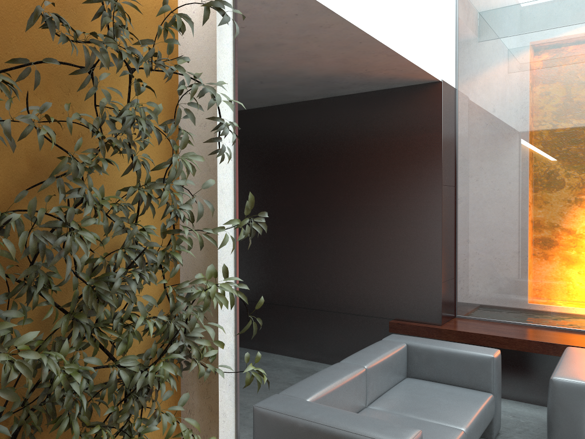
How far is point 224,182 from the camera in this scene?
7.76 ft

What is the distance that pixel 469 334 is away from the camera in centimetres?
474

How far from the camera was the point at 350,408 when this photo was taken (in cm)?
331

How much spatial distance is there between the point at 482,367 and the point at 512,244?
1692 millimetres

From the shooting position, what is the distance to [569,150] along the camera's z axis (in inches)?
187

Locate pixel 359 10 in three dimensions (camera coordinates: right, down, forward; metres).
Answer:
(0.46, -1.44, 3.49)

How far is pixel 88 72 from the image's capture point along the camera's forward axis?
1892 mm

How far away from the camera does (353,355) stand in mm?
3773

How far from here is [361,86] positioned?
203 inches

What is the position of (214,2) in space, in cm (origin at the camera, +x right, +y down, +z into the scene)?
(-31, -87, 203)

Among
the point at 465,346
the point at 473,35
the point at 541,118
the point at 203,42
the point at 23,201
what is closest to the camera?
the point at 23,201

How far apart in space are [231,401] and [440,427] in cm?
149

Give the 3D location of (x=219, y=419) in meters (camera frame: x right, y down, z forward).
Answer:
(-0.34, 0.93, 2.35)

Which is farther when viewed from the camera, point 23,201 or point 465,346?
point 465,346

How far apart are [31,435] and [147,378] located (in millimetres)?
442

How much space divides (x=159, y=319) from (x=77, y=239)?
0.54 m

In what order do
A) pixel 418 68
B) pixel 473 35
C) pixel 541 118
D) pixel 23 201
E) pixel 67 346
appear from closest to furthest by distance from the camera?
pixel 67 346, pixel 23 201, pixel 418 68, pixel 541 118, pixel 473 35

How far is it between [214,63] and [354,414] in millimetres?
1912

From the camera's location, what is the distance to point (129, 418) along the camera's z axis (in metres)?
2.04

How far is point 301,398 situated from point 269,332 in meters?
3.28

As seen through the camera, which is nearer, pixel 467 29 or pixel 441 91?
pixel 441 91

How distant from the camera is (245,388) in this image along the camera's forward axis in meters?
4.95

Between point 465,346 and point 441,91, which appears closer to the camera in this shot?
point 465,346
